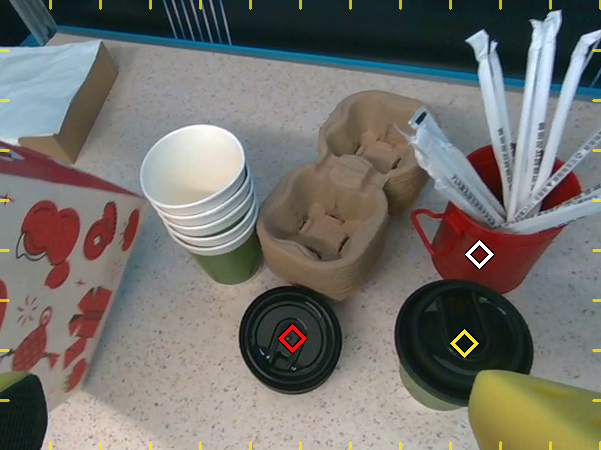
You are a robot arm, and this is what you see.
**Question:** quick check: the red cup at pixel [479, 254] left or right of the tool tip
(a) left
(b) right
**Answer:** b

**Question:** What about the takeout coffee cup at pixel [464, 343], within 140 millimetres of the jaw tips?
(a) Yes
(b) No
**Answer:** b

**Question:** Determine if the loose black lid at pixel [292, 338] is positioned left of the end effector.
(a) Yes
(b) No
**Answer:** b

